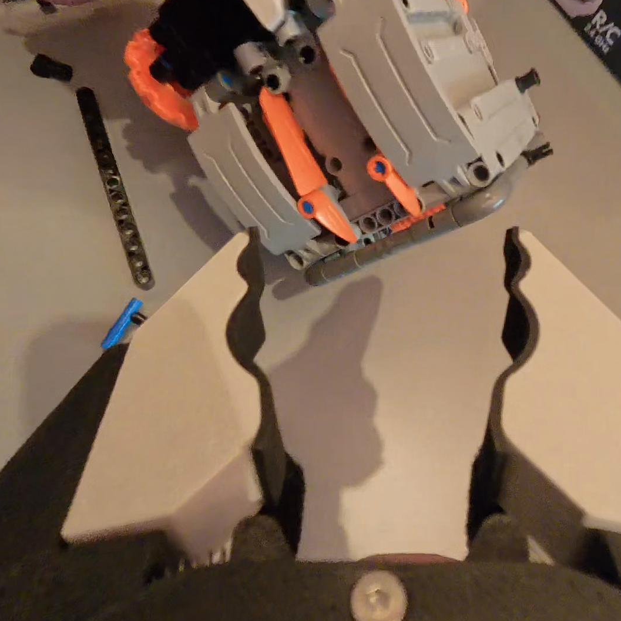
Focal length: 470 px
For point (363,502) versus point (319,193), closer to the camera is point (319,193).
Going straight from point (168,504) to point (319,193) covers 109 mm.
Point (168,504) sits 68 mm from the camera.
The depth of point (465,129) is 120 mm.
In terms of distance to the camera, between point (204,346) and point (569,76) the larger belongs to point (569,76).
